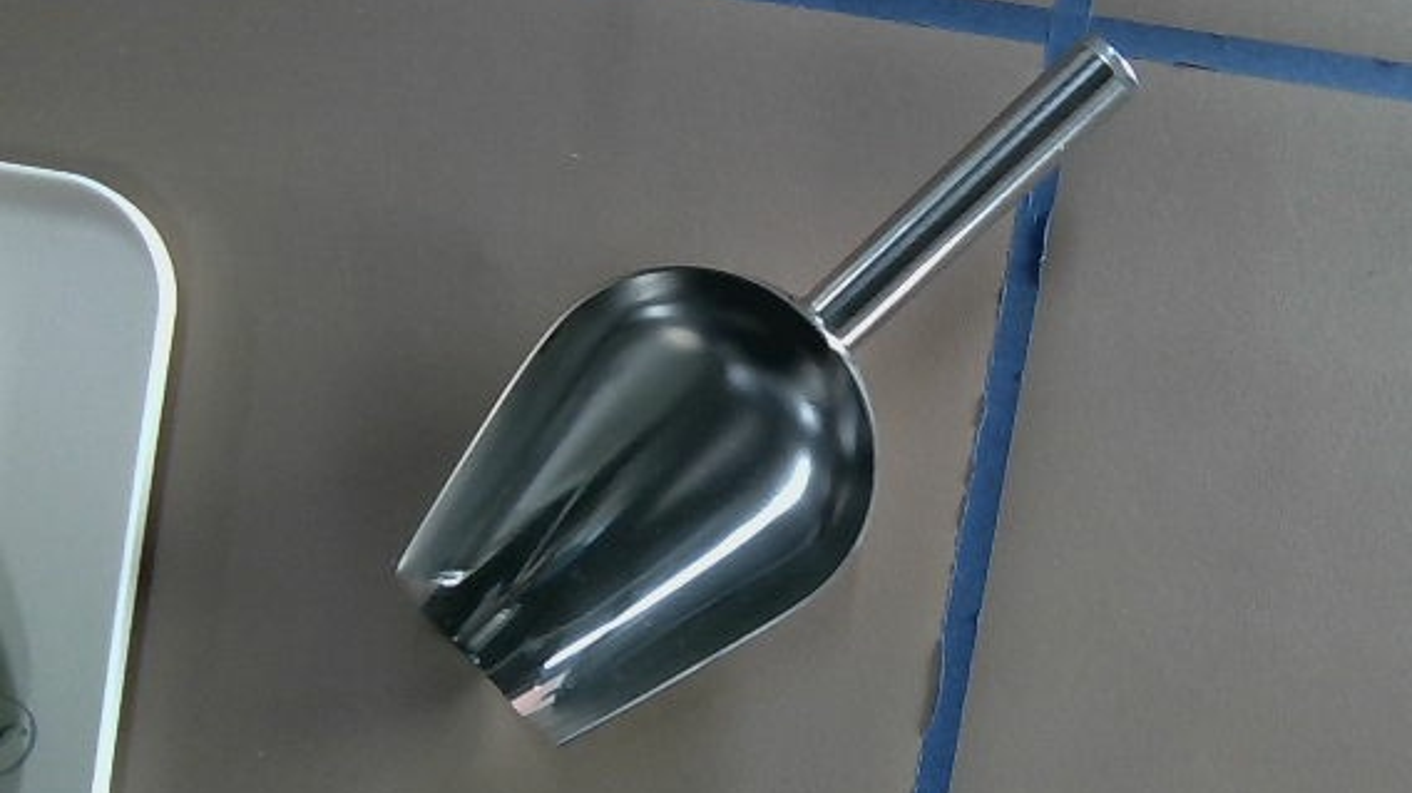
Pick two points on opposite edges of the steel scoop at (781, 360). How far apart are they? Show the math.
True span ≈ 23.5 cm
Edges: (477, 665), (1100, 43)
Apparent span = √((1100 − 477)² + (665 − 43)²) = 880 px
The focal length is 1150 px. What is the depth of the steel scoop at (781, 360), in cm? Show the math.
Depth = focal length × true span / apparent span = 1150 × 23.5 / 880 = 30.7 cm
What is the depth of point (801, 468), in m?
0.31
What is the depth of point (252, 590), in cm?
34.5
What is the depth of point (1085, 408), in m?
0.33
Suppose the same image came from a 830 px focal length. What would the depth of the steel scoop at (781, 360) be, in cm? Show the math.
Depth = focal length × true span / apparent span = 830 × 23.5 / 880 = 22.2 cm
